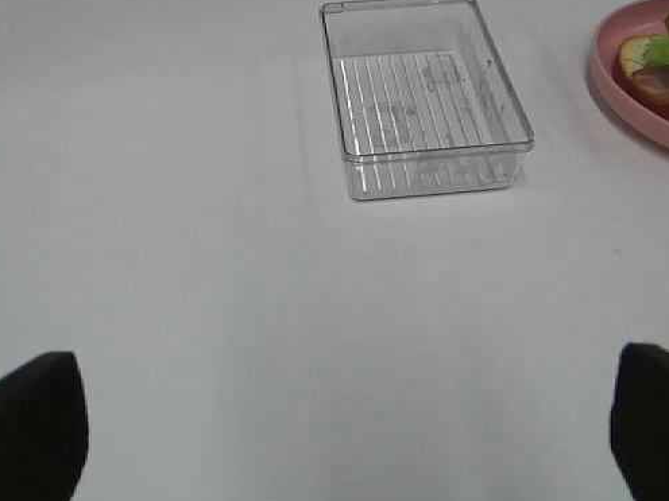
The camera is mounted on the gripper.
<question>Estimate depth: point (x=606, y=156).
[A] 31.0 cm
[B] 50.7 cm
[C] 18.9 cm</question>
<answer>[B] 50.7 cm</answer>
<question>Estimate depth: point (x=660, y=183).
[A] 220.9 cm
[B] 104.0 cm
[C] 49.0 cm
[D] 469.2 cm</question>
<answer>[C] 49.0 cm</answer>
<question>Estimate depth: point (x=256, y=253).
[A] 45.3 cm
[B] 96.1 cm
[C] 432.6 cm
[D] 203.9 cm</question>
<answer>[A] 45.3 cm</answer>
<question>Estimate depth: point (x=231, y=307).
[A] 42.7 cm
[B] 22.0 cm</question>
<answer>[A] 42.7 cm</answer>
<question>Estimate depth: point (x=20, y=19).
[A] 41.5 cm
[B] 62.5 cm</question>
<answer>[B] 62.5 cm</answer>
